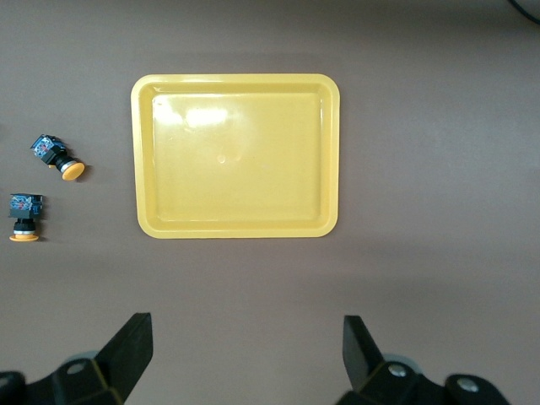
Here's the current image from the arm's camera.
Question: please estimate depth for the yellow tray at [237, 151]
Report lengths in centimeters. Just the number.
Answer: 55.8

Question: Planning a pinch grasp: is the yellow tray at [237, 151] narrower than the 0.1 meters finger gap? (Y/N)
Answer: N.

